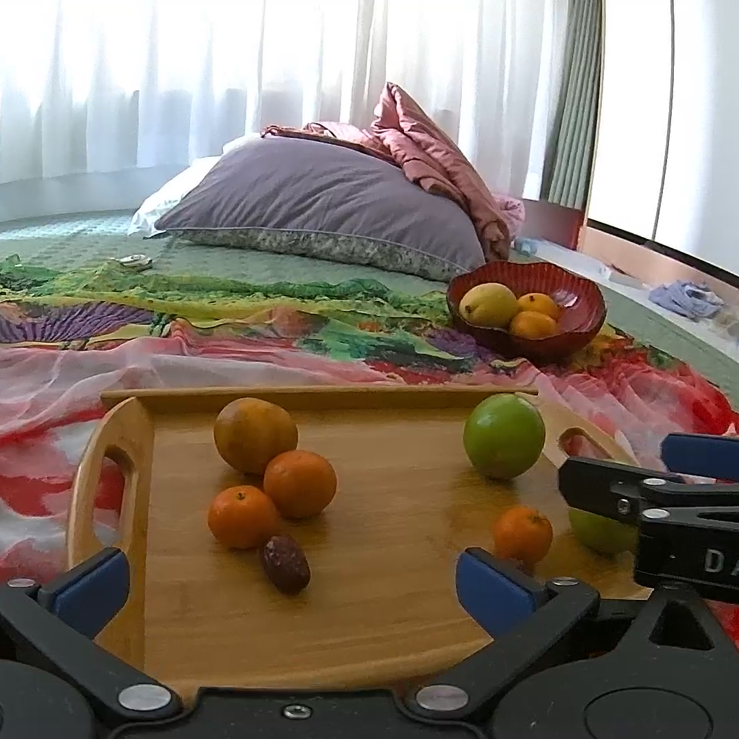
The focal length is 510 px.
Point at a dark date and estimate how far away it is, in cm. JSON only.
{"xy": [286, 564], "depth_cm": 23.3}
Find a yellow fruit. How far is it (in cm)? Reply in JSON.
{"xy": [490, 304], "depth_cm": 57.6}
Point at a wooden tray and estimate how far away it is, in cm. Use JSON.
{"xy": [367, 632], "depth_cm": 22.1}
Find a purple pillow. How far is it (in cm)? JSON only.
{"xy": [327, 204], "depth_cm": 90.8}
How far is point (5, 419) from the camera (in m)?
0.34
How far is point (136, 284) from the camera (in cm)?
68.3
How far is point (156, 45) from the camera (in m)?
1.20
